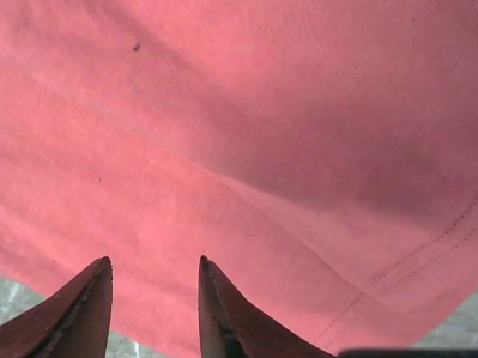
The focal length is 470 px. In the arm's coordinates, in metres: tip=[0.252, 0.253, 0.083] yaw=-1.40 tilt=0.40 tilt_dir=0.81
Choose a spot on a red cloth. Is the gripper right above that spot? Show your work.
Red cloth: pixel (300, 105)
Spot straight below the gripper: (199, 171)
Offset right in the image ≈ 0.038 m
Offset up in the image ≈ 0.033 m
Image right, in the arm's axes = (cos(yaw), sin(yaw)) = (cos(-1.40), sin(-1.40)) = (0.170, -0.985)
Image up, in the arm's axes = (-sin(yaw), cos(yaw)) = (0.985, 0.170)
Move = offset right × image right + offset up × image up = 0.038 × (0.170, -0.985) + 0.033 × (0.985, 0.170) = (0.039, -0.032) m
Goal = tip + move = (0.252, 0.253) + (0.039, -0.032) = (0.291, 0.221) m
Length of the move = √(0.039² + (-0.032)²) = 0.050 m
Lined up (within 0.02 m)? 0.050 ≥ 0.02, so no
